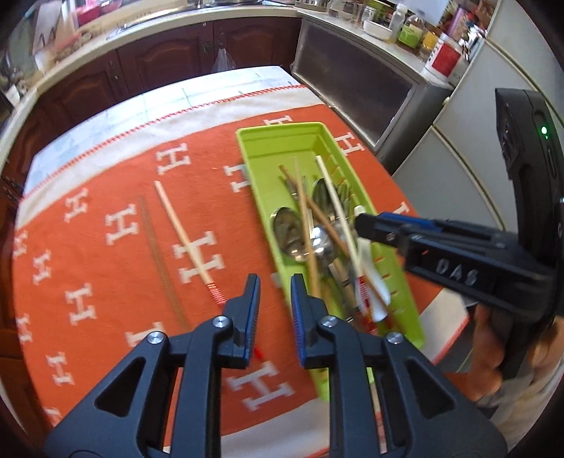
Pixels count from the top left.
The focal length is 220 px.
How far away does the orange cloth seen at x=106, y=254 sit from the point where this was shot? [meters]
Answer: 0.20
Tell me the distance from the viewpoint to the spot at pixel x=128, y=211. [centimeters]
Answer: 23
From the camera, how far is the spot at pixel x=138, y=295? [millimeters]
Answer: 188
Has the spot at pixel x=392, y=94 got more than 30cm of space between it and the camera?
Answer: Yes.
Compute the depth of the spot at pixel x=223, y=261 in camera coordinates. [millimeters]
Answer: 218
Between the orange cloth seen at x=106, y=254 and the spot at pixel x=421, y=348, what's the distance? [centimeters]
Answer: 40
